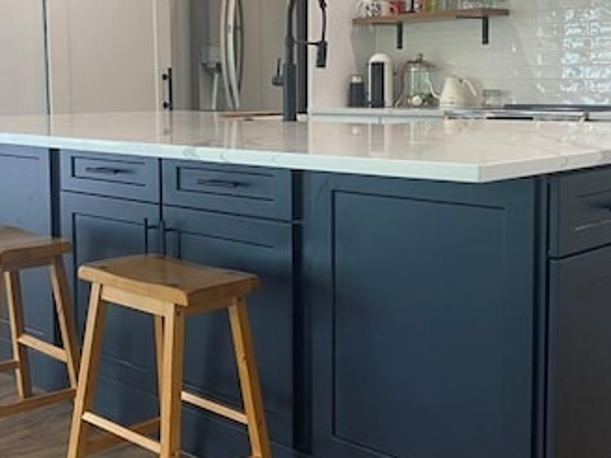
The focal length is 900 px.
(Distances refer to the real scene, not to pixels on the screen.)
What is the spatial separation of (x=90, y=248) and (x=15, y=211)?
45 cm

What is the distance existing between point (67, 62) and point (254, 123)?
8.67 feet

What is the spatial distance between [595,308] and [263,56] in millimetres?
3937

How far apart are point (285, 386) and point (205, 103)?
387 cm

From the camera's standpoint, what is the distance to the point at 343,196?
6.79 ft

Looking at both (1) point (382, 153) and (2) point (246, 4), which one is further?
(2) point (246, 4)

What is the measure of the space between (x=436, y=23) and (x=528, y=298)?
3.90m

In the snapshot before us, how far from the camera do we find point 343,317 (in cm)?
212

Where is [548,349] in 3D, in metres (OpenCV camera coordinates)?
(0.48, 0.23, 1.78)

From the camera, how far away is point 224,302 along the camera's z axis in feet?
6.79

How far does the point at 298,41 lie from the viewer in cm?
502

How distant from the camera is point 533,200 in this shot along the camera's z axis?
1.73 metres

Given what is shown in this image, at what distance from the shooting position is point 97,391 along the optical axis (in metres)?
2.87

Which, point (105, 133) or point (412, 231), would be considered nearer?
point (412, 231)

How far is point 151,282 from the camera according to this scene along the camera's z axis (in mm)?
2088

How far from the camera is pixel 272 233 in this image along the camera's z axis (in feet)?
7.34

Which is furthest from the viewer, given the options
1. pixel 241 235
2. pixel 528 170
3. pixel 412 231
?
pixel 241 235

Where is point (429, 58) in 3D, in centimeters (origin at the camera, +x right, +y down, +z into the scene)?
(76, -105, 548)

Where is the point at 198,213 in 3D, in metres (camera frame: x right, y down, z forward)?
(-0.29, -0.04, 2.42)

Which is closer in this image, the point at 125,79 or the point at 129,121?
the point at 129,121

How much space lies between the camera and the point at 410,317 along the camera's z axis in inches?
78.1

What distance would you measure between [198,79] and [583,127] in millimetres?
3765

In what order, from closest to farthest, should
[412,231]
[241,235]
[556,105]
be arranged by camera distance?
[412,231] < [241,235] < [556,105]
